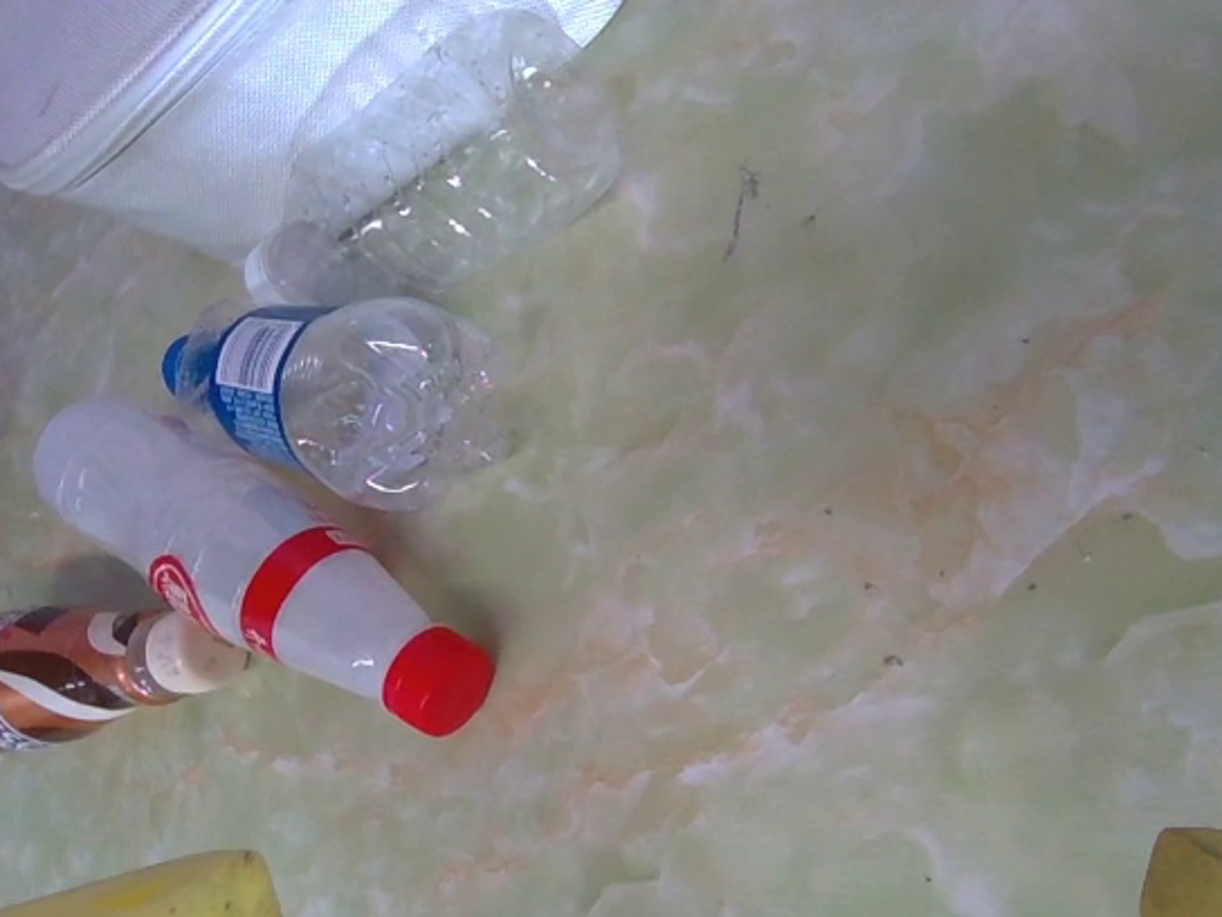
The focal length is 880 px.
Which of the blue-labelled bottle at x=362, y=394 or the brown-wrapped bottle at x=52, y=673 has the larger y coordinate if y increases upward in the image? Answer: the blue-labelled bottle
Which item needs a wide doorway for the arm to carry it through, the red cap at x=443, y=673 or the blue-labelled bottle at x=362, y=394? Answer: the blue-labelled bottle
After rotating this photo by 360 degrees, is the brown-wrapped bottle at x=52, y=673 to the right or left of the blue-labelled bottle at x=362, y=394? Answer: left
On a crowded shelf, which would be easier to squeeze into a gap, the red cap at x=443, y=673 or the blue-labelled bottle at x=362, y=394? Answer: the red cap
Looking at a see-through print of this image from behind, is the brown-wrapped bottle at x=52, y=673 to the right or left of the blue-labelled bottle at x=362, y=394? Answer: right
